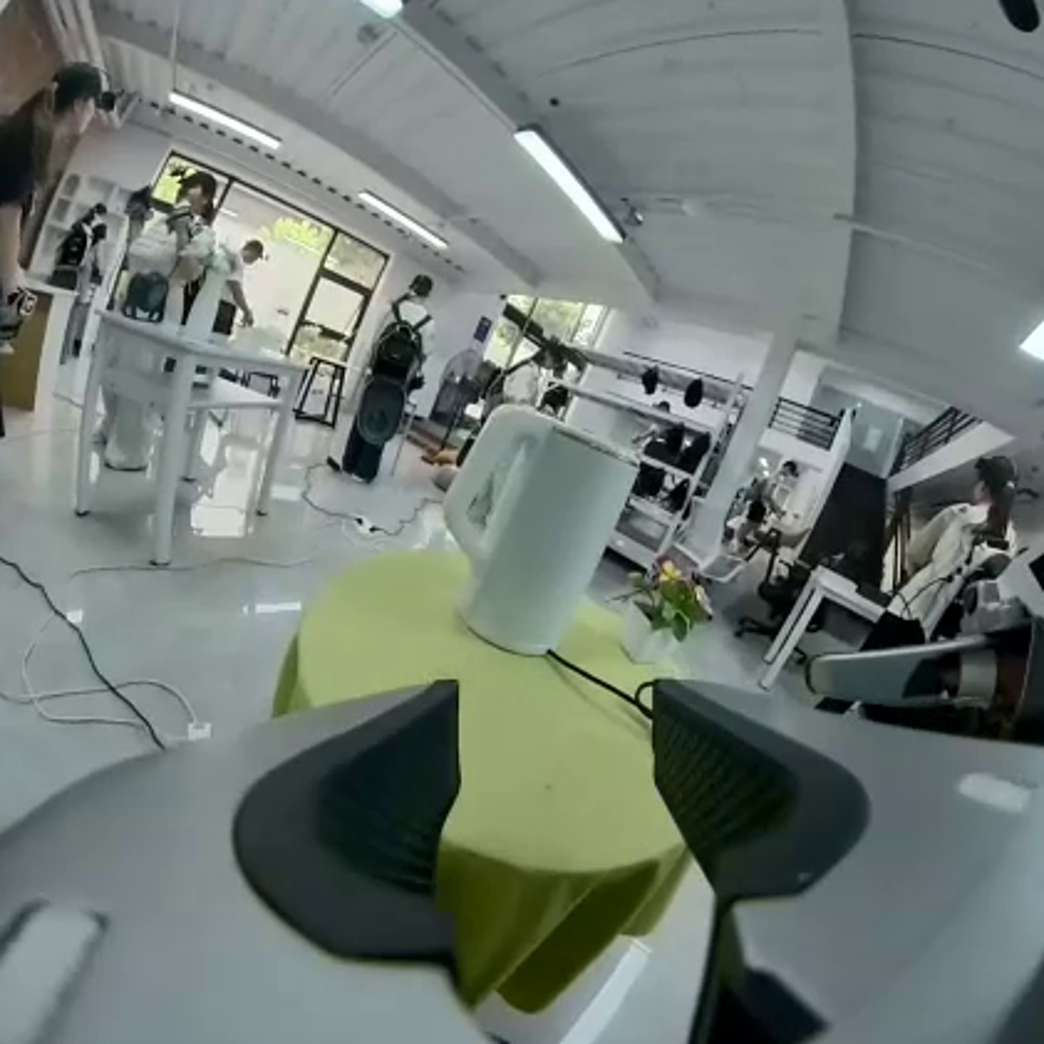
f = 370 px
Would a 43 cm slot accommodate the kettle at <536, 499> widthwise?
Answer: Yep.
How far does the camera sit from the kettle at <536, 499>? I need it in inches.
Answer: 14.9 in.
